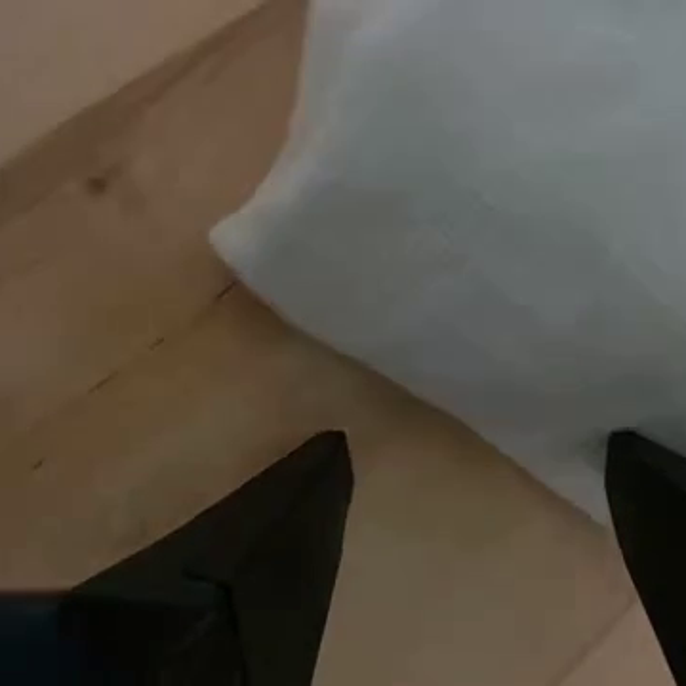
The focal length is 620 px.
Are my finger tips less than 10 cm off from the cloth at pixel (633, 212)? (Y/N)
Y
